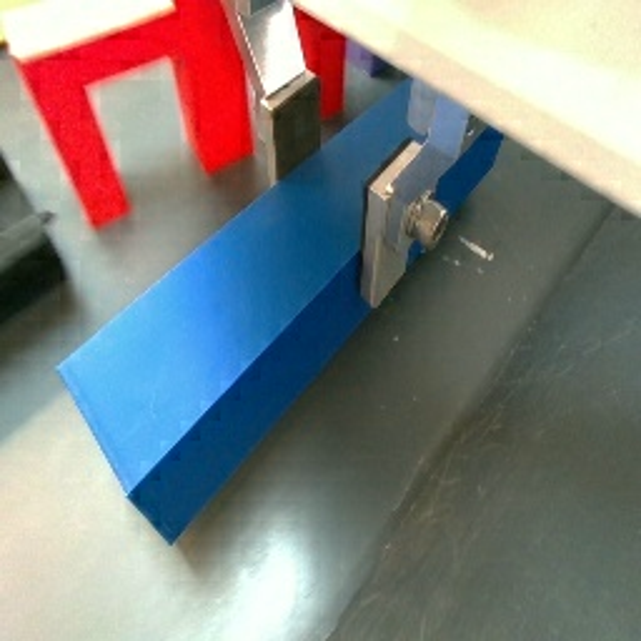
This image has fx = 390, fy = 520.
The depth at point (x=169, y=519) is 4.1 in.
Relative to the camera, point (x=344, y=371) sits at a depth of 6.5 in.
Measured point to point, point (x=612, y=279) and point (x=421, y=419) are 3.5 in apart.
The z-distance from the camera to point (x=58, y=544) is 5.3 in.
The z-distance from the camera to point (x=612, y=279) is 6.2 in.
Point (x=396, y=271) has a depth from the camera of 5.0 in.
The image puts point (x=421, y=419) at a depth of 6.1 in.
